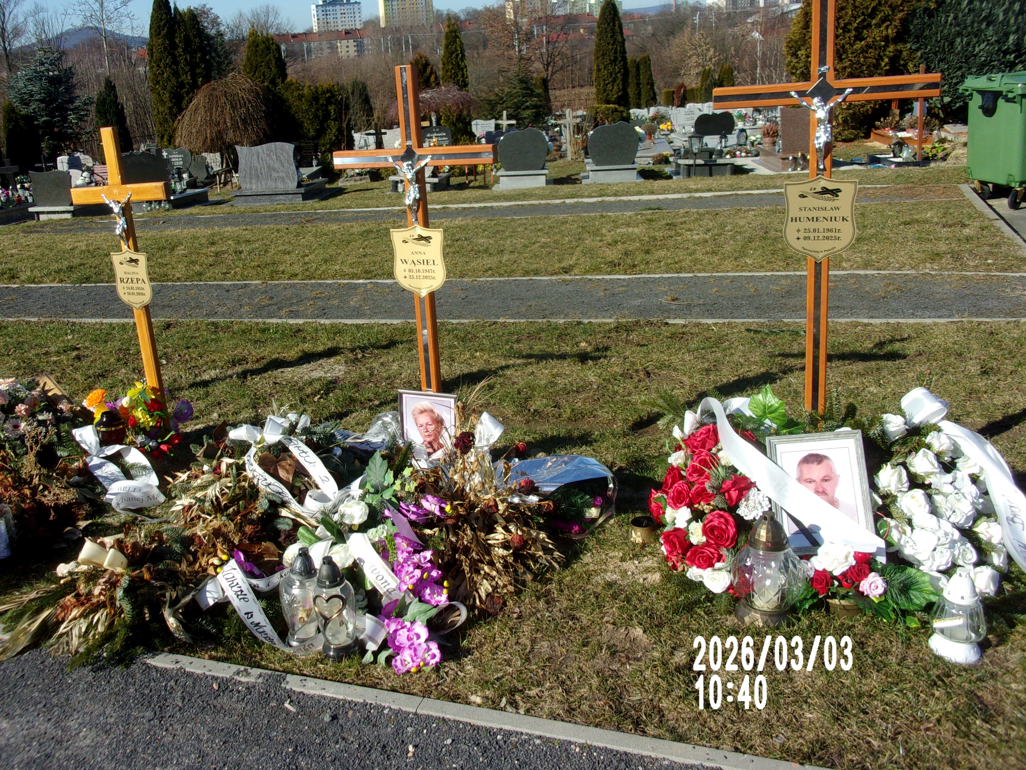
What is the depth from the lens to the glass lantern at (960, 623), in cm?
240.2
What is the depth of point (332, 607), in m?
2.553
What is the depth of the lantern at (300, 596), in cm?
266.8
